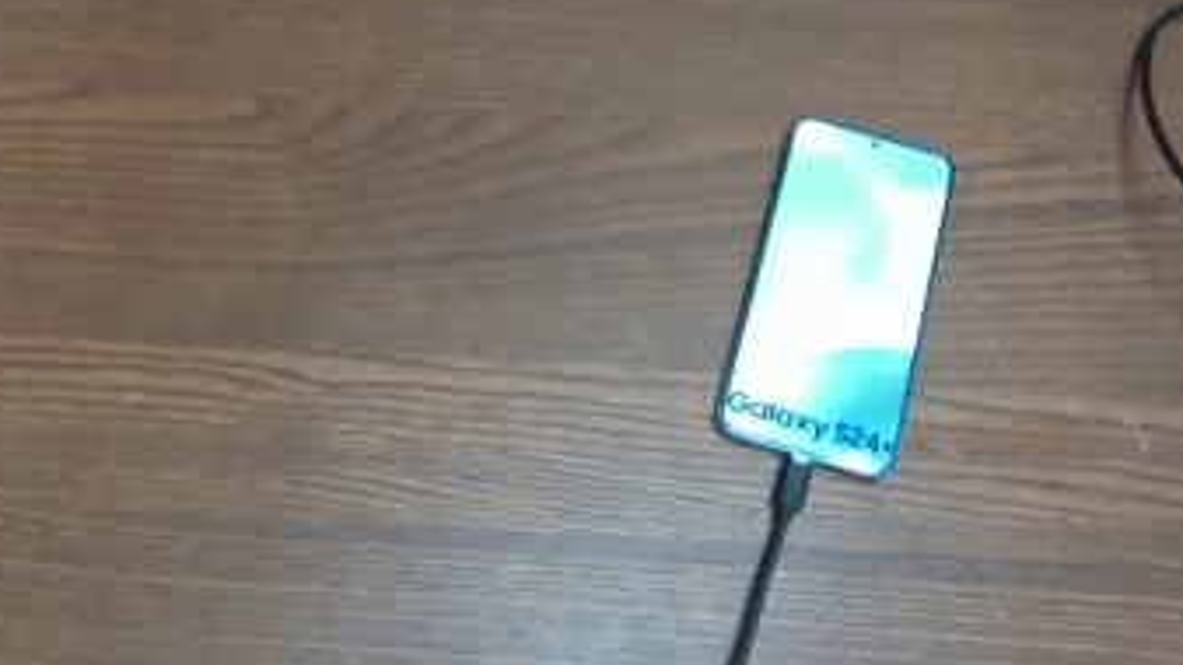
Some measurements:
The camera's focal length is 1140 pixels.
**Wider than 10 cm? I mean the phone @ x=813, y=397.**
no

